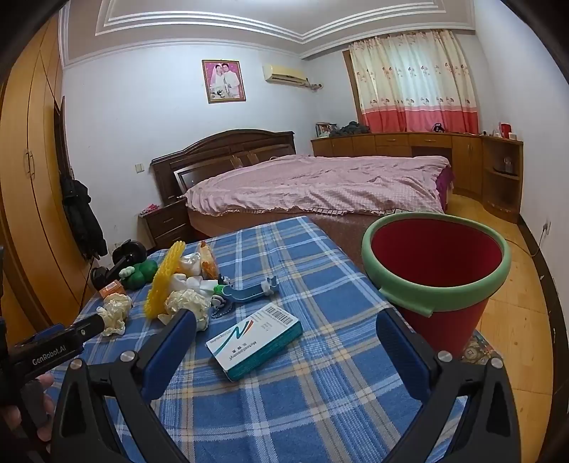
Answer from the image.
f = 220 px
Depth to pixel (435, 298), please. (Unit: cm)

19.5 cm

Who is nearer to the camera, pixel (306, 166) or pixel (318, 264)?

pixel (318, 264)

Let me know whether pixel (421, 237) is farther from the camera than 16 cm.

yes

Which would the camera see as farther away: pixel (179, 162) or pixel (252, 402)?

pixel (179, 162)

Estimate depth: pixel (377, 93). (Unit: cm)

243.1 cm

